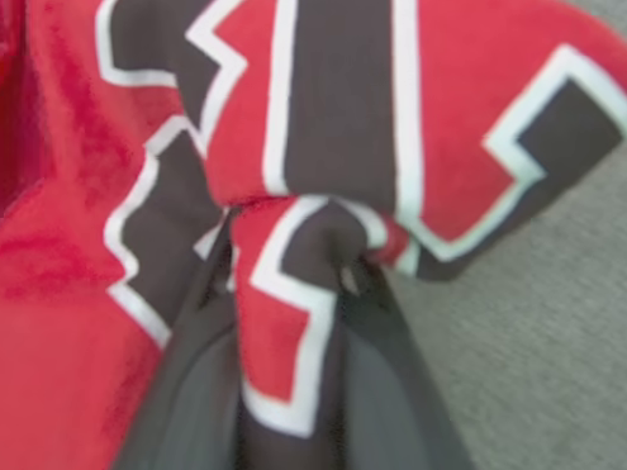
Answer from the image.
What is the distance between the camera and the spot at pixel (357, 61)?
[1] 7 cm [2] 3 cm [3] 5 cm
1
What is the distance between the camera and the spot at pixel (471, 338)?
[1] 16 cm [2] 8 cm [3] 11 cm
1
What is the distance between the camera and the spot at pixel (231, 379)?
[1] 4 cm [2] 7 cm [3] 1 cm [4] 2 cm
2
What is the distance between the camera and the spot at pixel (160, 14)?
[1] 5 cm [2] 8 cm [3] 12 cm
2
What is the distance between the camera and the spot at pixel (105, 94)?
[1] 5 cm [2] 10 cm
2
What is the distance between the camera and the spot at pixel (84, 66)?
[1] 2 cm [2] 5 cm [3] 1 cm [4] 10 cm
4
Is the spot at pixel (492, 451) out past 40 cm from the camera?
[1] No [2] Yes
1
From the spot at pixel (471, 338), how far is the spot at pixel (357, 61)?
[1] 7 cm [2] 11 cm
2
